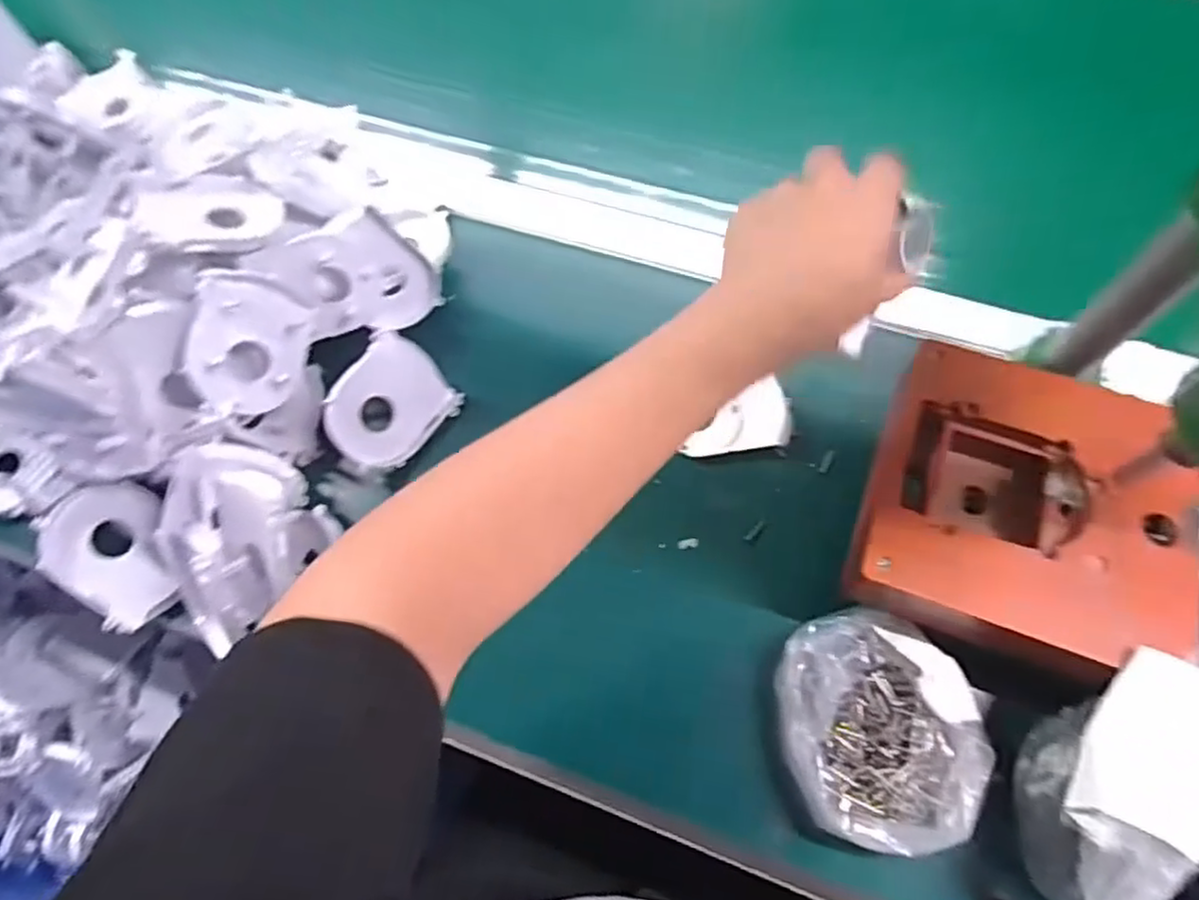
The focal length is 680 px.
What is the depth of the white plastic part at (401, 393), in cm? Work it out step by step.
Endpoints: (335, 449), (431, 358)
Real size: about 8.6 cm
Apparent size = sqrt((431 - 335)^2 + (449 - 358)^2) = 132 px
Distance from the camera = focal length * real size / apparent size = 680 * 8.6 / 132 = 44.3 cm
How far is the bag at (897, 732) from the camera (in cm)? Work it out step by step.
Endpoints: (880, 611), (880, 854)
Real size: about 12.9 cm
Apparent size = 854 - 611 = 243 px
Distance from the camera = focal length * real size / apparent size = 680 * 12.9 / 243 = 36.1 cm
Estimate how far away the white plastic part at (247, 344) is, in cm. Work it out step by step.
Endpoints: (244, 273), (245, 417)
Real size: about 8.8 cm
Apparent size = sqrt((245 - 244)^2 + (417 - 273)^2) = 144 px
Distance from the camera = focal length * real size / apparent size = 680 * 8.8 / 144 = 41.6 cm
